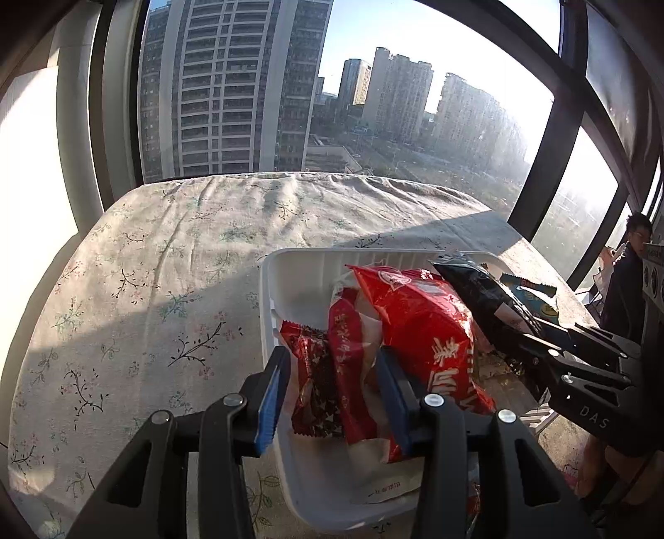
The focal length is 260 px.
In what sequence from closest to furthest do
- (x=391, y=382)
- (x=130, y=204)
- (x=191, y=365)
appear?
(x=391, y=382) < (x=191, y=365) < (x=130, y=204)

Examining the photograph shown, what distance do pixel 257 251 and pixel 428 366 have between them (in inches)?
7.41

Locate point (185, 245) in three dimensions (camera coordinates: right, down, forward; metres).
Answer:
(-0.146, -0.042, 0.221)

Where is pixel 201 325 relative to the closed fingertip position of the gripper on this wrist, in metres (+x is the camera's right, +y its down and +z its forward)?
(-0.092, -0.008, 0.031)

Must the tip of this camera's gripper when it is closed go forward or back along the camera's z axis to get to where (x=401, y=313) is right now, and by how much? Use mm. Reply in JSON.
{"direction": "back", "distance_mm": 31}

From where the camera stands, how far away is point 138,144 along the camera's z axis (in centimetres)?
33.6

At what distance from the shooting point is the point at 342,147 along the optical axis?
1.691 feet

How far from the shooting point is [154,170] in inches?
16.27

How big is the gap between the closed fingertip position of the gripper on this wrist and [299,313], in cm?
6.1

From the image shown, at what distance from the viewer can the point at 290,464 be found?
0.292 feet

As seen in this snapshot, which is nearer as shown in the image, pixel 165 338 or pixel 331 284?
pixel 165 338

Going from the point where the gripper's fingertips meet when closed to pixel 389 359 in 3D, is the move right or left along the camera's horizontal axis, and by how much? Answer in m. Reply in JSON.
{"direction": "right", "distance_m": 0.022}

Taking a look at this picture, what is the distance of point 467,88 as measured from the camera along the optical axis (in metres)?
0.417

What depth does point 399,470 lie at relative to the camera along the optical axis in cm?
8.9

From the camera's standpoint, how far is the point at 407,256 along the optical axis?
0.711 ft

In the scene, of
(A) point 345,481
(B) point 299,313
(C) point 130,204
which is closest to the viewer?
(A) point 345,481

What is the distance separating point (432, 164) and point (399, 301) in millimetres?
602

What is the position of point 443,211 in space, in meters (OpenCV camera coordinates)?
(0.189, -0.129, 0.391)

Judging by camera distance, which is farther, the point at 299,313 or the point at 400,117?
the point at 400,117

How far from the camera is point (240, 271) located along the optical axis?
0.207 m

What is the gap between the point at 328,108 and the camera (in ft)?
1.474

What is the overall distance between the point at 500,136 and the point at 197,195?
74.6 cm

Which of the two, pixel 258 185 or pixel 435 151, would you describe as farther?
pixel 435 151

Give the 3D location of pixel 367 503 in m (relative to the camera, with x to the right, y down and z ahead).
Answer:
(0.016, 0.100, 0.085)

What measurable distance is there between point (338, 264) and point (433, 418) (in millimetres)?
155

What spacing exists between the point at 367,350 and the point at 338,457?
6.4 cm

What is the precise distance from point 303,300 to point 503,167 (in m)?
0.740
